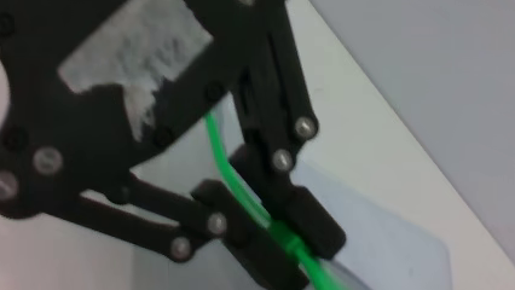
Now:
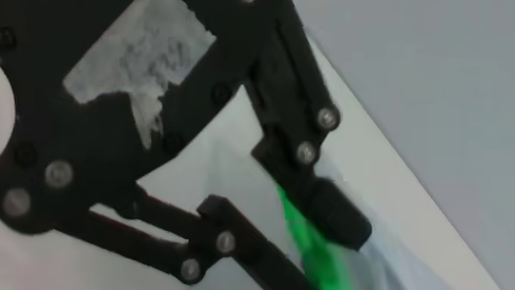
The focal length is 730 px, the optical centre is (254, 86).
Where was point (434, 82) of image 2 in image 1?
[445, 67]
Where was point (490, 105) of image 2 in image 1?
[501, 90]
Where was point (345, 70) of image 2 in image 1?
[354, 56]
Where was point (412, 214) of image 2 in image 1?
[423, 200]
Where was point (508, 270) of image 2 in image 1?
out of view
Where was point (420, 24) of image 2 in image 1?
[430, 9]
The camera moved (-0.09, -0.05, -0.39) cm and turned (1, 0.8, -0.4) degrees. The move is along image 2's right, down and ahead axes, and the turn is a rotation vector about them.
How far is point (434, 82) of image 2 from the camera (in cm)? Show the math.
Match in image 1: (445, 67)
Lens distortion: small
Corrected for the turn = (445, 67) rotated by (-1, -0.8, 0.4) degrees = (434, 81)
Shift in y = 81 - 82 = -1 px, too small to triangulate
Depth: about 49.8 cm
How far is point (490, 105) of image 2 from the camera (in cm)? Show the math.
Match in image 1: (501, 90)
Lens distortion: small
Corrected for the turn = (501, 90) rotated by (-1, -0.8, 0.4) degrees = (490, 104)
Shift in y = 104 - 105 = -1 px, too small to triangulate
Depth: about 46.6 cm
